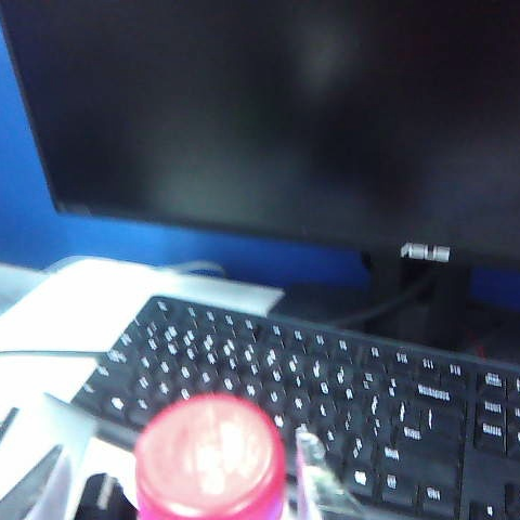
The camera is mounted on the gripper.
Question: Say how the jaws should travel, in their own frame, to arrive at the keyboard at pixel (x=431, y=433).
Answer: Right by 14.2 cm, down by 19.4 cm, forward by 16.4 cm

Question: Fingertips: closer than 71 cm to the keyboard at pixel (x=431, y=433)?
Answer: Yes

